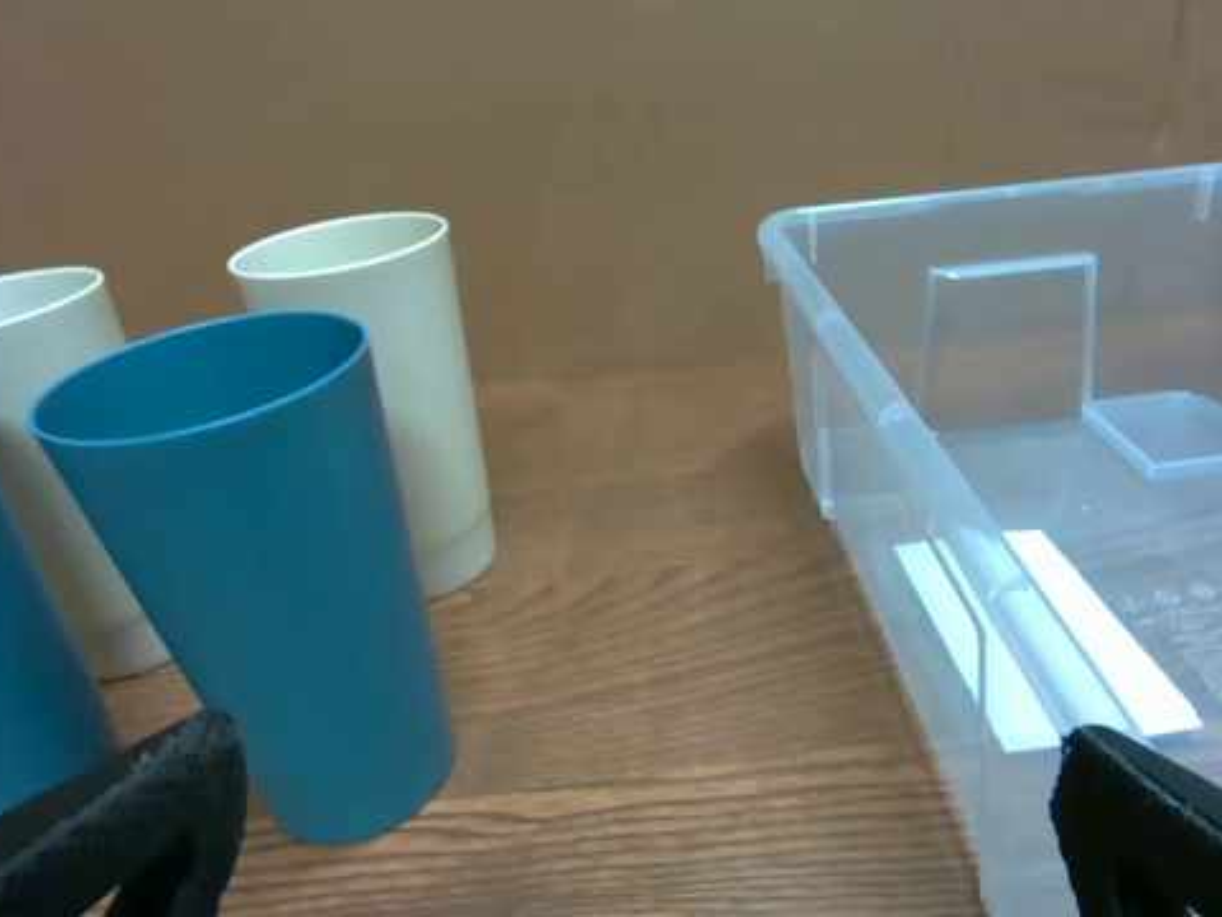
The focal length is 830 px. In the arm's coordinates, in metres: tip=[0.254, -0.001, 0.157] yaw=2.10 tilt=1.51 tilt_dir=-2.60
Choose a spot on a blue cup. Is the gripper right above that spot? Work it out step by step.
Blue cup: at (210, 434)
Spot straight below the gripper: below the image
Gap right in the image: about -0.109 m
Gap up in the image: about 0.110 m
Image right, in the arm's axes = (cos(yaw), sin(yaw)) = (cos(2.10), sin(2.10)) = (-0.505, 0.863)
Image up, in the arm's axes = (-sin(yaw), cos(yaw)) = (-0.863, -0.505)
Move = gap right * image right + gap up * image up = -0.109 * (-0.505, 0.863) + 0.110 * (-0.863, -0.505) = (-0.040, -0.150) m
Target = tip + move = (0.254, -0.001) + (-0.040, -0.150) = (0.214, -0.151) m
Length of the move = sqrt((-0.040)^2 + (-0.150)^2) = 0.155 m
Lined up (within 0.02 m)? 0.155 >= 0.02, so no
